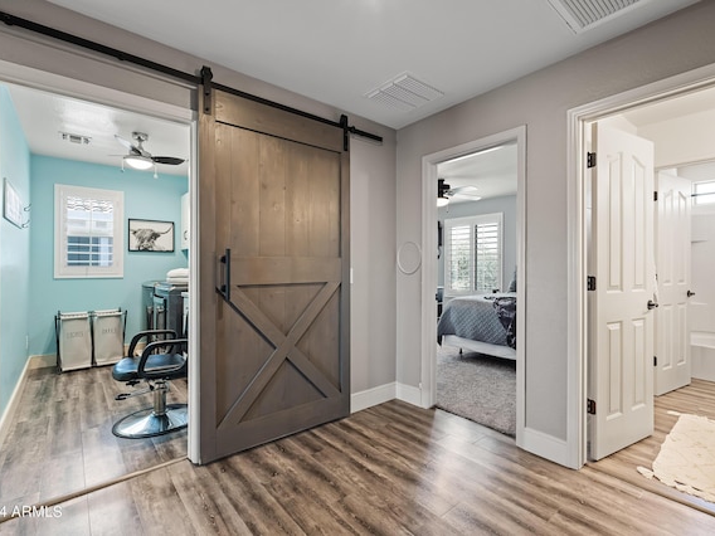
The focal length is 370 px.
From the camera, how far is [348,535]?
174 cm

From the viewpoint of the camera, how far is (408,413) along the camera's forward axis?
3.22 m

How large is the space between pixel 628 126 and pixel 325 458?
3687 millimetres

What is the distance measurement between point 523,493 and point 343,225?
2213mm

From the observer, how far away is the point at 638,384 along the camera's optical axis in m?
2.58

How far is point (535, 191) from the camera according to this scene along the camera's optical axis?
2513 mm

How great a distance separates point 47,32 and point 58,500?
7.90 feet

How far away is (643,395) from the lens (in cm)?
263

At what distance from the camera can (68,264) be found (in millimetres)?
4928

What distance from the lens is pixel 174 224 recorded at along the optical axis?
5.74 metres

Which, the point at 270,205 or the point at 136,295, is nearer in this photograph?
the point at 270,205

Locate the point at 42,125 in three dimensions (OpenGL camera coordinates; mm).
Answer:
(-3008, 1367, -3733)

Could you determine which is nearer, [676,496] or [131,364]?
[676,496]

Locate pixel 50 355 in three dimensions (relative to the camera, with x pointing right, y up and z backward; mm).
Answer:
(-3770, -1082, -4808)

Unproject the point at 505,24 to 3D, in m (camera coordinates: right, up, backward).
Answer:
(0.82, 1.34, -2.02)

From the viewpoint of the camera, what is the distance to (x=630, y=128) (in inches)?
127

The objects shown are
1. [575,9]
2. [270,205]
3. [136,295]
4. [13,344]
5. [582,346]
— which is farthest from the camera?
[136,295]

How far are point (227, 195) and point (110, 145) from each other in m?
2.78

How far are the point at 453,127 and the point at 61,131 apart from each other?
3855 millimetres

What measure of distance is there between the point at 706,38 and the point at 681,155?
6.94 feet

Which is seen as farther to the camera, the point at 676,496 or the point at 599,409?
the point at 599,409

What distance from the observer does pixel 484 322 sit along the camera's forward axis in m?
4.80

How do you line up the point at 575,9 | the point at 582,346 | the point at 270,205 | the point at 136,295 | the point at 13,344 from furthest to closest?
the point at 136,295 → the point at 13,344 → the point at 270,205 → the point at 582,346 → the point at 575,9
